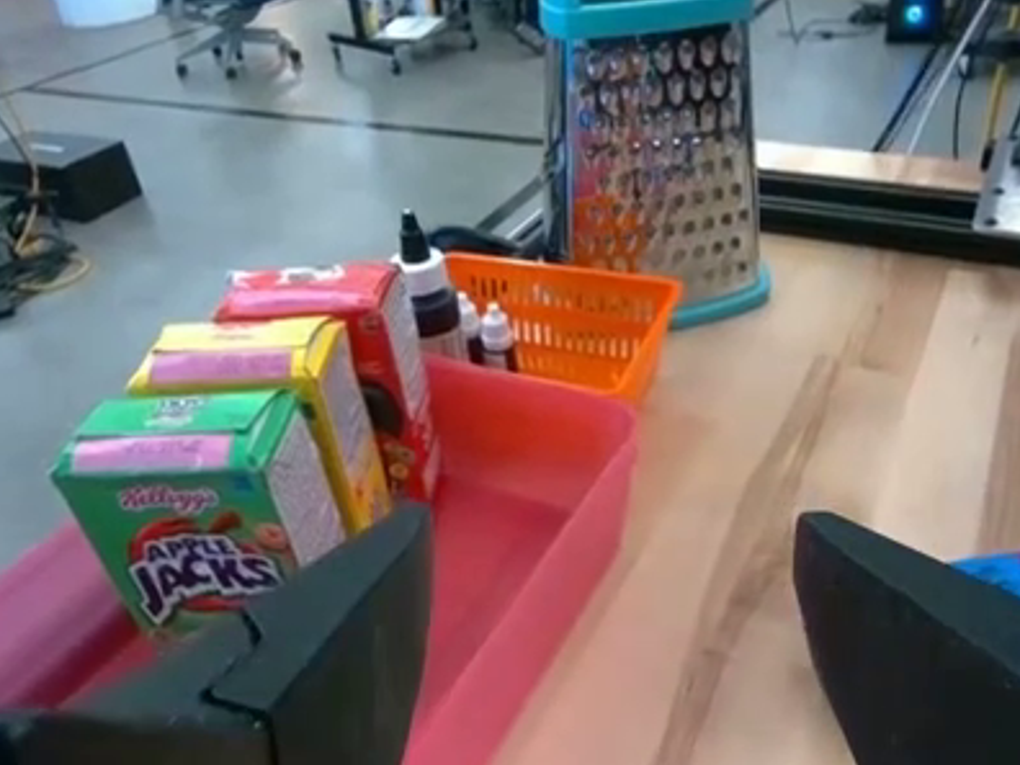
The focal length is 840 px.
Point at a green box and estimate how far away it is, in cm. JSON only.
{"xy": [186, 475], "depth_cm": 26.4}
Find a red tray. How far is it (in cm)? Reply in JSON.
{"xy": [37, 637], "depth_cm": 33.1}
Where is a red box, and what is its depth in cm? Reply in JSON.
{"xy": [354, 294], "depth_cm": 33.9}
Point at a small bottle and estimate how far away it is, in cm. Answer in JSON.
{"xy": [495, 323], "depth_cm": 46.9}
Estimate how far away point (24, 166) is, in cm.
285.0
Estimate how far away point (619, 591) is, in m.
0.36
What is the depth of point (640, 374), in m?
0.42
